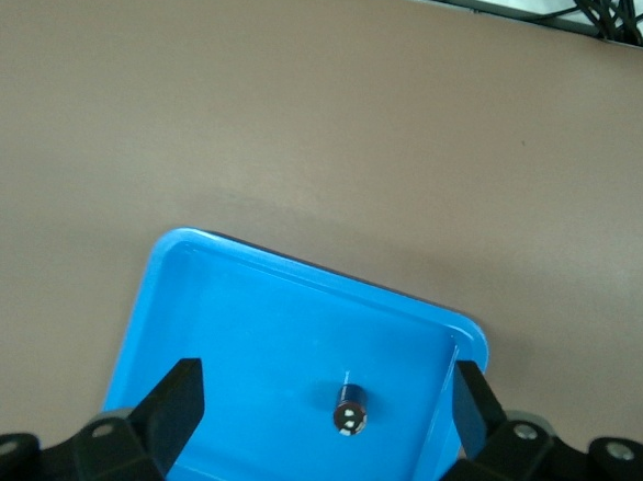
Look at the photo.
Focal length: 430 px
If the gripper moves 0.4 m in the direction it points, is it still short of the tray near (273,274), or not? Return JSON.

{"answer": false}

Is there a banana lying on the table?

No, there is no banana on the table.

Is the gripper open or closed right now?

The gripper is open, with its two fingers spread wide apart.

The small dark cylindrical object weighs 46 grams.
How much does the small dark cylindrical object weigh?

It weighs 46 grams.

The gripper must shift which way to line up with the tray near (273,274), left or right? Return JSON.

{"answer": "left"}

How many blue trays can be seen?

Just one

